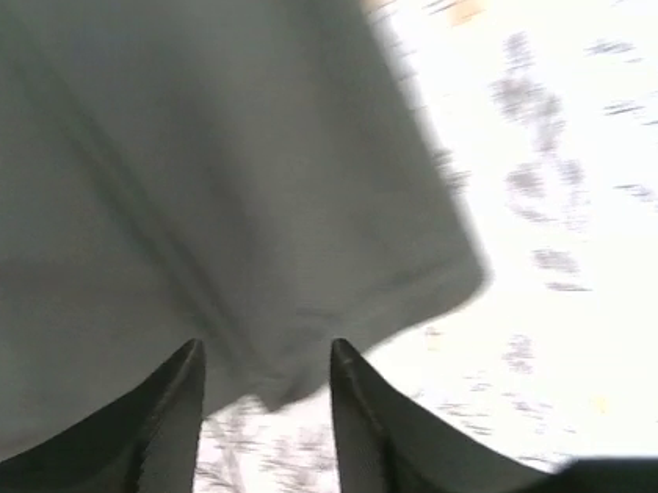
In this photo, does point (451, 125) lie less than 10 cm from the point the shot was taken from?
No.
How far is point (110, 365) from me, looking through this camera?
19.6 cm.
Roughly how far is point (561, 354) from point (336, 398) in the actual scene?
15.3 cm.
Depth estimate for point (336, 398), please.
13.3 cm.
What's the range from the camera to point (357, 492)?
10.0 cm.
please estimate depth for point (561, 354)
25.5 cm.
